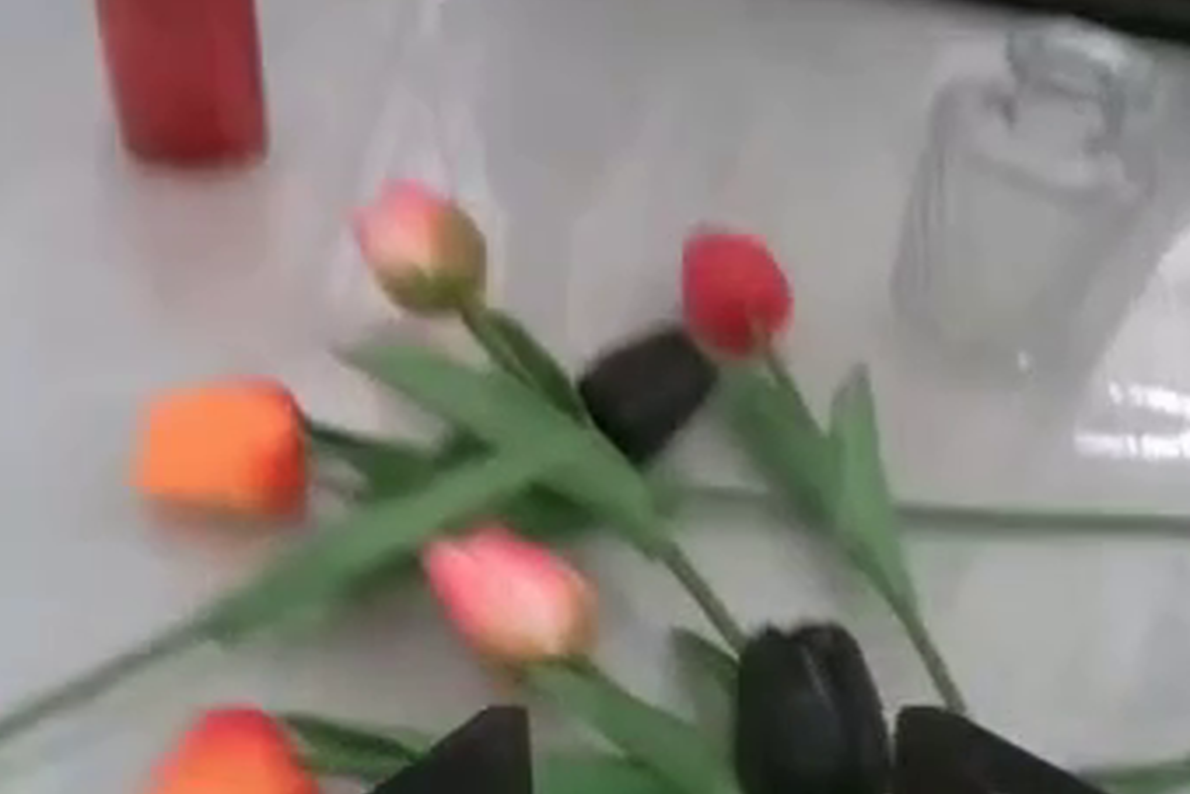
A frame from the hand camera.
From this camera angle, which side of the pink tulip at (509, 589) should you avoid searching to find the black tulip at (813, 753): right or left?
=> left
Drawing a vertical line through the pink tulip at (509, 589), how many of the black tulip at (813, 753) and the pink tulip at (509, 589) lie strictly to its right in the picture: none or one?
=> one
